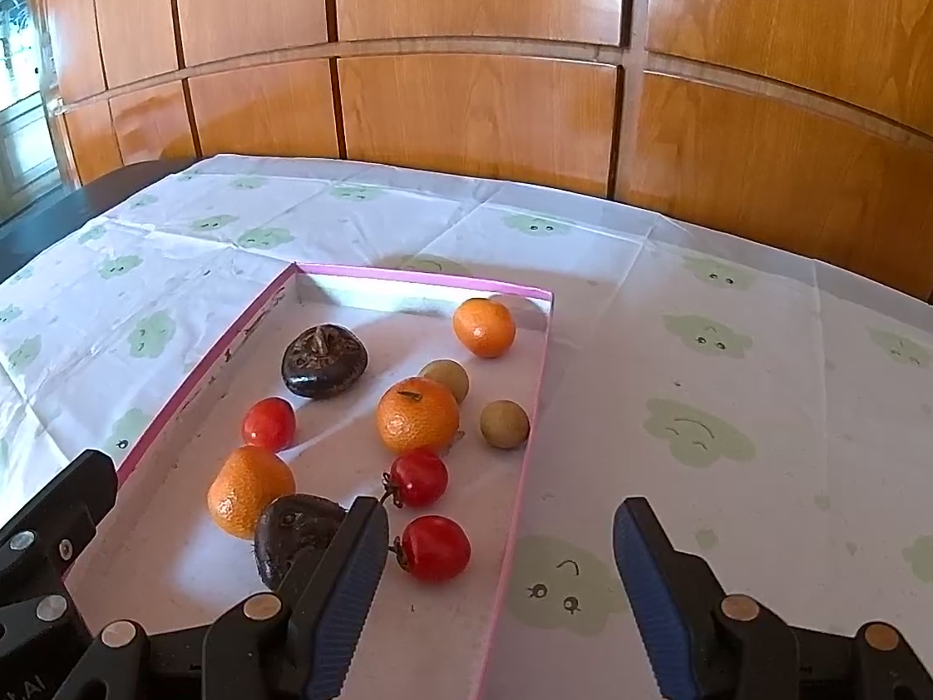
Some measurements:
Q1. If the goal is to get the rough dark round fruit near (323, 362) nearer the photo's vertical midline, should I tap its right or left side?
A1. left

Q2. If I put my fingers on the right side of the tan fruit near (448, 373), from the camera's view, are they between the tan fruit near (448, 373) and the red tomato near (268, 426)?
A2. no

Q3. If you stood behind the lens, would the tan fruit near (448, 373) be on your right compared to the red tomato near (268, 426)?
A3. yes

